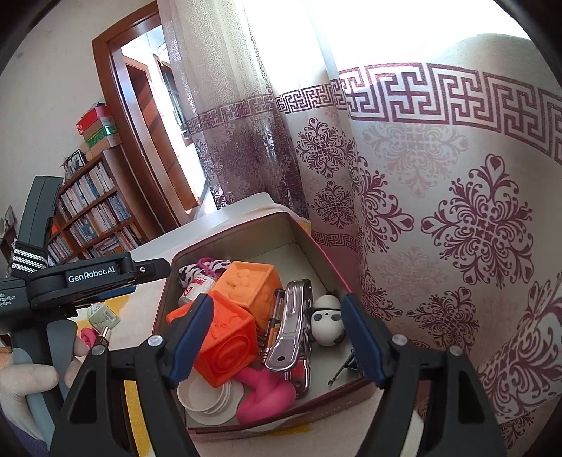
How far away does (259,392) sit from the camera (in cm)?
12.2

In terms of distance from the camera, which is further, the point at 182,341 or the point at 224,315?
the point at 224,315

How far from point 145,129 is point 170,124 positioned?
3.990 feet

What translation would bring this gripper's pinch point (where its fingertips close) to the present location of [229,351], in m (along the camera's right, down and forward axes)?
(-0.035, 0.044, 0.010)

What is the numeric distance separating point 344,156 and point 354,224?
7.40 inches

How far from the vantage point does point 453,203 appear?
0.144 metres

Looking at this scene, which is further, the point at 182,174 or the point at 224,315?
the point at 182,174

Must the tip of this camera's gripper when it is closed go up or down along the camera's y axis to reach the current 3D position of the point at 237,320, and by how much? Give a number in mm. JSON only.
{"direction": "down", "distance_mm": 24}

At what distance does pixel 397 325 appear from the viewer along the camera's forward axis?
28.3 centimetres

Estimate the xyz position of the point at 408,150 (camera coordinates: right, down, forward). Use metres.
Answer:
(0.106, -0.072, 0.139)

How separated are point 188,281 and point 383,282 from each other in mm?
252

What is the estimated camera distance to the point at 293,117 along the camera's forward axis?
416mm

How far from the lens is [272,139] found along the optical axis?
51.5cm

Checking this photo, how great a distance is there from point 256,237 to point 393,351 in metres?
0.262

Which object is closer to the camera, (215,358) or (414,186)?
(215,358)

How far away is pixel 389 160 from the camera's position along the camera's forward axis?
159mm

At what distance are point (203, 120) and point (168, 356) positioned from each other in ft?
1.856

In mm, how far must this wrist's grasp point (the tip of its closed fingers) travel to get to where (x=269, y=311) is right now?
75

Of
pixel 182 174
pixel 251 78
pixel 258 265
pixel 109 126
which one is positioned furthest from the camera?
pixel 182 174

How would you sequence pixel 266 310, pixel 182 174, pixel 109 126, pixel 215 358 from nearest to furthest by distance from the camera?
pixel 215 358
pixel 266 310
pixel 109 126
pixel 182 174

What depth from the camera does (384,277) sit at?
246mm

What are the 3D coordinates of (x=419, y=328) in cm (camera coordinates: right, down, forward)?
(22.8, 14.1, 26.7)

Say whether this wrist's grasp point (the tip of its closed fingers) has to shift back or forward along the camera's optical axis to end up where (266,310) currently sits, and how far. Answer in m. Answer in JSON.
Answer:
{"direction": "forward", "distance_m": 0.064}

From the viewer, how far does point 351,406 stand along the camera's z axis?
0.120 m

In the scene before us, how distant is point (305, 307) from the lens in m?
0.178

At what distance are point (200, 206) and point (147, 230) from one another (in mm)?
1465

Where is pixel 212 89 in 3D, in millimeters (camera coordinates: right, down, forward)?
(-153, -361, 409)
